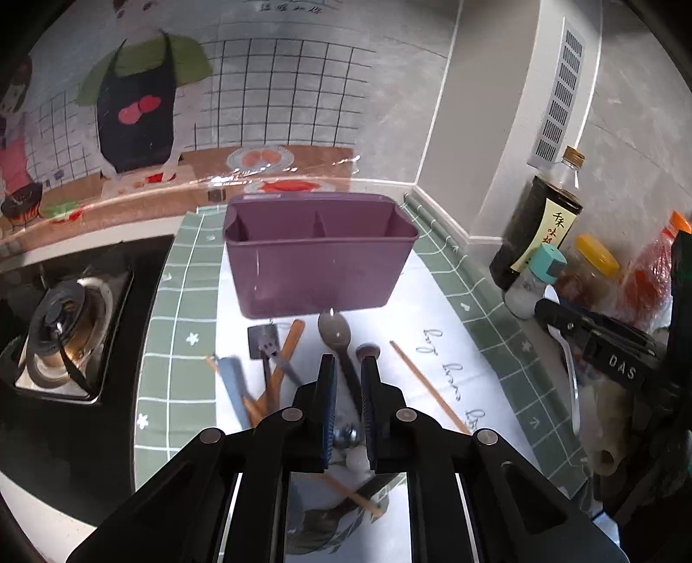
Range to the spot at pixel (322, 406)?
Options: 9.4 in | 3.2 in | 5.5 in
3.2 in

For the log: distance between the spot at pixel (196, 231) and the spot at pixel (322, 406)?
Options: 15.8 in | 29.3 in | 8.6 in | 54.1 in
15.8 in

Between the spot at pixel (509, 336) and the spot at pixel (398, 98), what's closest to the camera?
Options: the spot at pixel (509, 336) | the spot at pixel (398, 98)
the spot at pixel (509, 336)

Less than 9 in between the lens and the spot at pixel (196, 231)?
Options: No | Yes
No

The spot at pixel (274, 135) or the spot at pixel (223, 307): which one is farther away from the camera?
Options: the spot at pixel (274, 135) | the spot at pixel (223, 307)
the spot at pixel (274, 135)

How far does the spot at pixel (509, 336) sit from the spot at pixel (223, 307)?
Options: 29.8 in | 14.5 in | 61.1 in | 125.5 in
14.5 in

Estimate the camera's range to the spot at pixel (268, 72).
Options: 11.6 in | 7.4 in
11.6 in

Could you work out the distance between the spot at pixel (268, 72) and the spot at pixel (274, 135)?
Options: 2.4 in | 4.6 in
4.6 in

